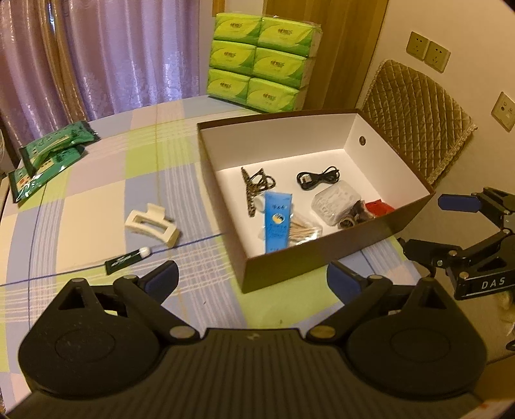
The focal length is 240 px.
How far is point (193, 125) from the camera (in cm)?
55.1
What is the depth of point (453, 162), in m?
0.575
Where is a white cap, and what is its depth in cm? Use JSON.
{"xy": [145, 251], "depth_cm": 33.8}
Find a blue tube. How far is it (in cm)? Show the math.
Location: (276, 222)
Edge pixels: (264, 221), (289, 221)
Apparent size = 289 - 264 = 25 px
Actual size: about 3.9 cm
Distance = focal length * actual size / apparent size = 240 * 3.9 / 25 = 37.4 cm
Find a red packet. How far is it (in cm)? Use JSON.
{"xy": [380, 208], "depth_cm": 41.3}
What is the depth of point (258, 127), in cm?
40.9
